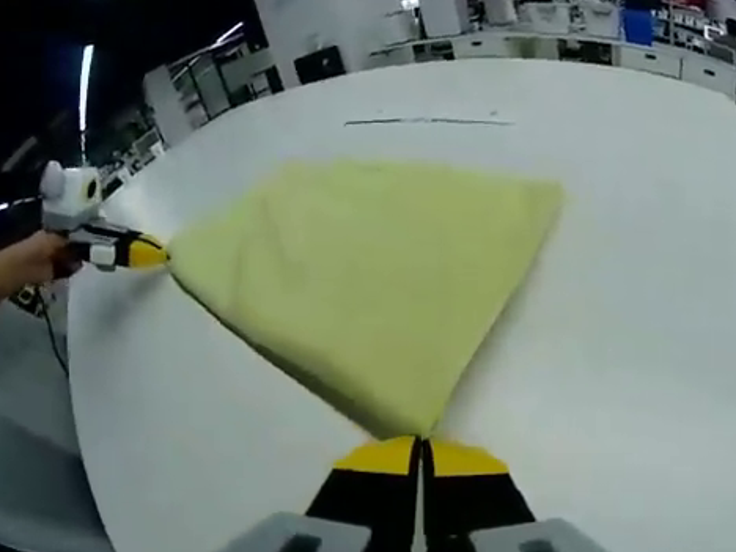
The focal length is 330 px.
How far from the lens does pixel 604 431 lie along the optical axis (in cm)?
10.2

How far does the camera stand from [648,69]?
3.656 ft

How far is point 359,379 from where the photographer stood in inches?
6.12

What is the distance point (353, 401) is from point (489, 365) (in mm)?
68

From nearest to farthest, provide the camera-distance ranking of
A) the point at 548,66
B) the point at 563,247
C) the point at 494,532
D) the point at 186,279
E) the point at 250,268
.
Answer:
the point at 494,532 < the point at 563,247 < the point at 250,268 < the point at 186,279 < the point at 548,66

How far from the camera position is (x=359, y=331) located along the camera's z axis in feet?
0.577

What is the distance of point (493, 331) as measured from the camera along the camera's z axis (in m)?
0.159

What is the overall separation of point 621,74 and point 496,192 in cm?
68.9

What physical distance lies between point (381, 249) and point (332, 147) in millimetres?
290

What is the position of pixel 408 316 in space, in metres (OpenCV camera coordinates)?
(0.021, 0.021, 0.171)

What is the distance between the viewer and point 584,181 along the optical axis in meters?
0.232

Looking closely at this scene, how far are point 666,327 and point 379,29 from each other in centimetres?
281.8

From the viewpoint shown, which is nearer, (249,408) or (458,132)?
(249,408)

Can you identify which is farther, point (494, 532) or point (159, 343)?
point (159, 343)

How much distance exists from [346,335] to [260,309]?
7.8 cm

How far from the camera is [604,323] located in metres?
0.139

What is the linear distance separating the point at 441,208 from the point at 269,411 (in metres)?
0.185

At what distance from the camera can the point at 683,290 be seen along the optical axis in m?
0.129

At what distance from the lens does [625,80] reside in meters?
0.458

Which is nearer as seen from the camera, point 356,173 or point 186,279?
point 186,279

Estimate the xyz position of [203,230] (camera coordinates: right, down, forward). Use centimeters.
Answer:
(-20.0, -5.5, 36.3)

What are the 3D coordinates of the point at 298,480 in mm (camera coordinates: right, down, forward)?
(-36, 94, 131)

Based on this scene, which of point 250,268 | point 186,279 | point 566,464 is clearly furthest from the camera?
point 186,279
